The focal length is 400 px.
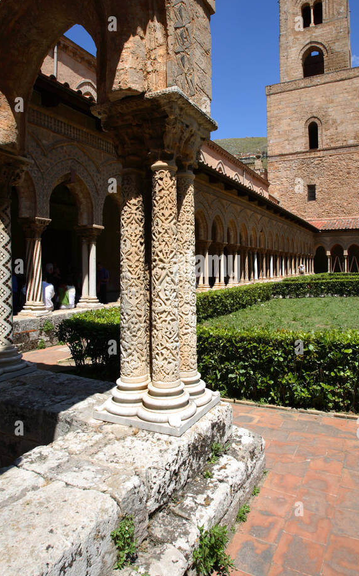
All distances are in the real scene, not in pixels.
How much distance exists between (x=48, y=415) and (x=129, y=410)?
697 millimetres

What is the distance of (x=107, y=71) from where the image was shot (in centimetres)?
299

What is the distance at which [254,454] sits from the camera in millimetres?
3177

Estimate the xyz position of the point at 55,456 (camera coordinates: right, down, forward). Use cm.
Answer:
(-77, 106, 251)

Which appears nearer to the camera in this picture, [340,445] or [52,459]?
[52,459]

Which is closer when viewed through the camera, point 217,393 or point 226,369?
point 217,393

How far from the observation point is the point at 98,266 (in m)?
12.2

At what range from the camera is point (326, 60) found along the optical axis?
1353 inches

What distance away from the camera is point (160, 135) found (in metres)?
2.97

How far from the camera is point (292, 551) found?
2.39 metres

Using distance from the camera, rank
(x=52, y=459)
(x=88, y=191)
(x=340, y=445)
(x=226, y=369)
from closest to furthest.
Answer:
1. (x=52, y=459)
2. (x=340, y=445)
3. (x=226, y=369)
4. (x=88, y=191)

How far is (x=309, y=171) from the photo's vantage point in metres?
34.3

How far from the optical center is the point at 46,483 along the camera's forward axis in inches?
87.1

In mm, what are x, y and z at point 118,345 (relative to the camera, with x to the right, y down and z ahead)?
(-917, 881, 6085)

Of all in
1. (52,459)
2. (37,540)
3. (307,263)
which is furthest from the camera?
(307,263)

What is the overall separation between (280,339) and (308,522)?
250cm

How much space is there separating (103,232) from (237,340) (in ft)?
36.6

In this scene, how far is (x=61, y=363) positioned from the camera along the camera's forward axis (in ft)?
23.4

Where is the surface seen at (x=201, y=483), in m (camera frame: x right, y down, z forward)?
(0.15, 1.33, 2.67)

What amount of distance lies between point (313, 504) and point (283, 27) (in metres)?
43.6

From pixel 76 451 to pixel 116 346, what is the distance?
3.27 meters

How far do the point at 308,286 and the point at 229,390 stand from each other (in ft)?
51.2

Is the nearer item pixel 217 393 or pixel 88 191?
pixel 217 393
